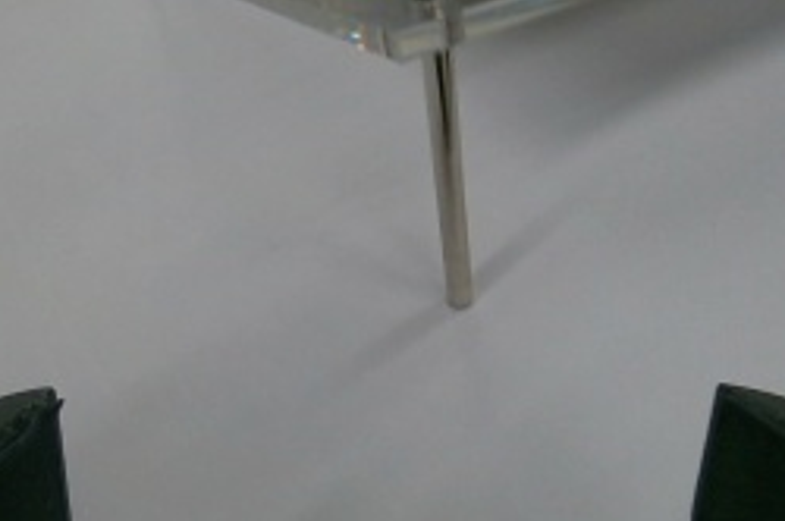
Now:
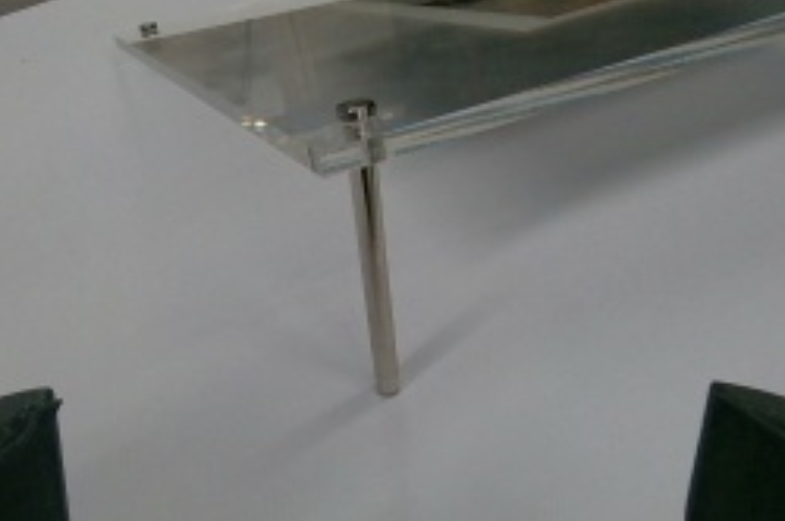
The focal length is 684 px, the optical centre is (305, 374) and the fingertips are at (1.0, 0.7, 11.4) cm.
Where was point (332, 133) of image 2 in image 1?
[407, 14]
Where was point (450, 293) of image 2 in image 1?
[524, 196]
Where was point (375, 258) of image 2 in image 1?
[449, 158]
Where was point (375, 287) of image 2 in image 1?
[448, 190]
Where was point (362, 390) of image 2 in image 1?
[432, 304]
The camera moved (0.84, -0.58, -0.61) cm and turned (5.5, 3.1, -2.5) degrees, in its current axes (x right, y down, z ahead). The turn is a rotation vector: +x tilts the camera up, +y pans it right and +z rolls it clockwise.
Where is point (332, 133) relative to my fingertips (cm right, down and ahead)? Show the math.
Match in image 1: (407, 14)
Lens distortion: small
Without the rotation = (407, 14) rotated by (-5.5, -3.1, 2.5) degrees = (379, 100)
Disparity in x = 379 − 332 = 47 px
Pixels from centre = 379 − 305 = 74 px
Depth = (focal length × move right − pixels from centre × move ahead) ÷ disparity = (684 × 0.84 − 74 × (-0.61)) ÷ 47 = (574.56 − (-45.14)) ÷ 47 = 619.7 ÷ 47 = 13.2 cm
Right of the camera = (x − centre x) × depth ÷ focal length = (332 − 305) × 13.2 ÷ 684 = 0.5 cm
Down from the camera = (y − centre y) × depth ÷ focal length = (133 − 374) × 13.2 ÷ 684 = -4.7 cm
Offset = (right, down, depth) − fingertips = (0.5, -4.7, 13.2) − (1.0, 0.7, 11.4) = (-0.5, -5.4, 1.8) cm
If I closed now, would that point be between the fingertips? no
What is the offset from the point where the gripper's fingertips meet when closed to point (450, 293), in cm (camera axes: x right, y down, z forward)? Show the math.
Match in image 1: (524, 196)
Lens distortion: small
Without the rotation = (524, 196) rotated by (-5.5, -3.1, 2.5) degrees = (486, 275)
Disparity in x = 486 − 450 = 36 px
Pixels from centre = 486 − 305 = 181 px
Depth = (focal length × move right − pixels from centre × move ahead) ÷ disparity = (684 × 0.84 − 181 × (-0.61)) ÷ 36 = (574.56 − (-110.41)) ÷ 36 = 684.97 ÷ 36 = 19.0 cm
Right of the camera = (x − centre x) × depth ÷ focal length = (450 − 305) × 19.0 ÷ 684 = 4.0 cm
Down from the camera = (y − centre y) × depth ÷ focal length = (293 − 374) × 19.0 ÷ 684 = -2.2 cm
Offset = (right, down, depth) − fingertips = (4.0, -2.2, 19.0) − (1.0, 0.7, 11.4) = (3.0, -2.9, 7.6) cm
If I closed now, would that point be between the fingertips? no
